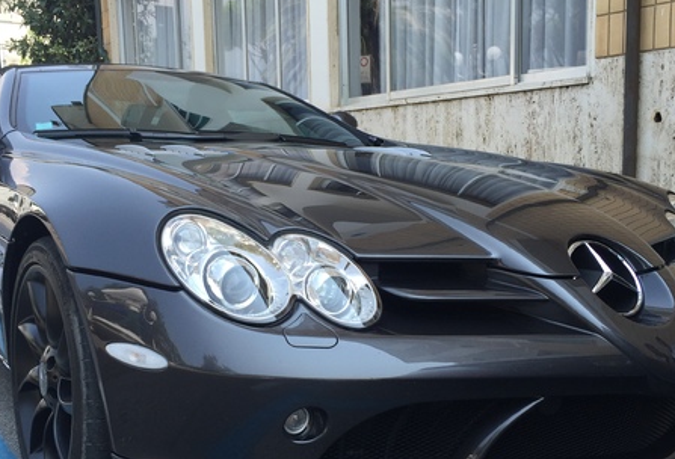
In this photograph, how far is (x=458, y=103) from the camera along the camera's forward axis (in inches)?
283

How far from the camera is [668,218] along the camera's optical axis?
8.32ft

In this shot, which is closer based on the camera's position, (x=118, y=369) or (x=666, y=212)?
(x=118, y=369)

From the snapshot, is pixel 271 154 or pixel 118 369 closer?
pixel 118 369

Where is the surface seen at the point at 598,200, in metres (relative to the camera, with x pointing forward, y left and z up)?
(2.41, -0.75, 0.08)

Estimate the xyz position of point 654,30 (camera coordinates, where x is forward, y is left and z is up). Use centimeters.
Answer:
(566, -212, 132)

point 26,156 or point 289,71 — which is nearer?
point 26,156

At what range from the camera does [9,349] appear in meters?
2.45

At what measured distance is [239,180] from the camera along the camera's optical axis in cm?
211

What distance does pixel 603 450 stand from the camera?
6.05 feet

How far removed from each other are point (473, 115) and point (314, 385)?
224 inches

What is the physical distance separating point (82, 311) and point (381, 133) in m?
6.59

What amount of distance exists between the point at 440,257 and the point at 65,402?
1011 mm

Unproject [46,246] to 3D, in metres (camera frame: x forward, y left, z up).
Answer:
(2.13, 0.75, -0.04)

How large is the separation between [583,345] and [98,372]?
3.44 feet

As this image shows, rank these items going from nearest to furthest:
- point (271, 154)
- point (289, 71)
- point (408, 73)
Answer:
point (271, 154) < point (408, 73) < point (289, 71)

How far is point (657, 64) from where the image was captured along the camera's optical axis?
5649 mm

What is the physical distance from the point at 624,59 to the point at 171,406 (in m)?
4.91

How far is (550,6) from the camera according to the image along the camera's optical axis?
21.6 feet

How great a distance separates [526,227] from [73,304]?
3.60 feet

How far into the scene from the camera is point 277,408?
161 centimetres

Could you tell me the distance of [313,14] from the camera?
8982 millimetres

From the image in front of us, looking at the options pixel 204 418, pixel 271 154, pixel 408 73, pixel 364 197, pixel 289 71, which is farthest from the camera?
pixel 289 71
